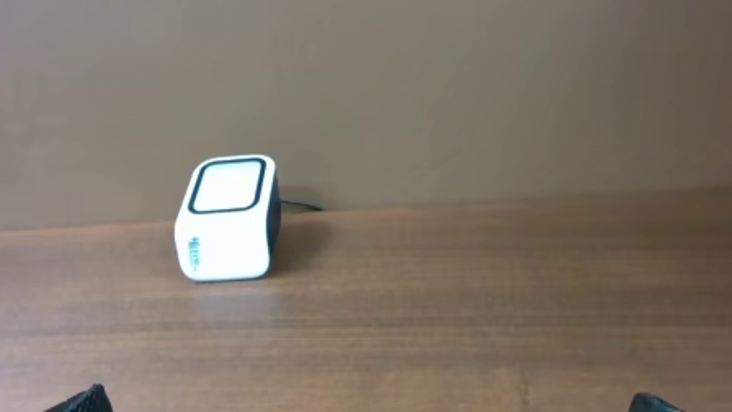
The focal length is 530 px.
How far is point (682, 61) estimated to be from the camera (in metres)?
0.55

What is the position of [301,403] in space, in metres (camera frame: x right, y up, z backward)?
(-0.044, -0.135, -0.359)

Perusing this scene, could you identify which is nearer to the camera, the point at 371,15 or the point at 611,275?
the point at 611,275

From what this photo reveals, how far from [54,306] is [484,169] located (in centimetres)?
47.5

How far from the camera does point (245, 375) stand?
392mm

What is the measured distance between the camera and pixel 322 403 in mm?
357

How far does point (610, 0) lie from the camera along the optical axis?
53.4 centimetres

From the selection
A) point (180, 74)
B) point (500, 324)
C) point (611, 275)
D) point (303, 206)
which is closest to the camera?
point (500, 324)

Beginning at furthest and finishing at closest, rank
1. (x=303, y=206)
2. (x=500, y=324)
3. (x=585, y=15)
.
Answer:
(x=303, y=206)
(x=585, y=15)
(x=500, y=324)

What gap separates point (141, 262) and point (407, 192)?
31.1 centimetres

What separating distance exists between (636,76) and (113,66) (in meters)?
0.57

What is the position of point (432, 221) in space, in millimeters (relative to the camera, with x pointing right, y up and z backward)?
(75, -18, -598)

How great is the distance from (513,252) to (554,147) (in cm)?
15.5

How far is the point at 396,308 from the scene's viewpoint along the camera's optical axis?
1.480 feet

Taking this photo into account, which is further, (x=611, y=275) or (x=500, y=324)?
(x=611, y=275)

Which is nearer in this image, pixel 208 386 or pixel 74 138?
pixel 208 386

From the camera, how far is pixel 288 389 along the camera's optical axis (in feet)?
1.22

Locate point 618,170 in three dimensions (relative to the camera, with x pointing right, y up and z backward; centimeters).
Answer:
(28.9, 4.0, -60.6)

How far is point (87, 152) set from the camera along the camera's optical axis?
2.125 ft

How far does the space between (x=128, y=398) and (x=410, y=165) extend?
0.38 m

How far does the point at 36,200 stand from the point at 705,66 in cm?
80.1

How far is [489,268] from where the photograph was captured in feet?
1.62

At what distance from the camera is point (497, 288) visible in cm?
46.3
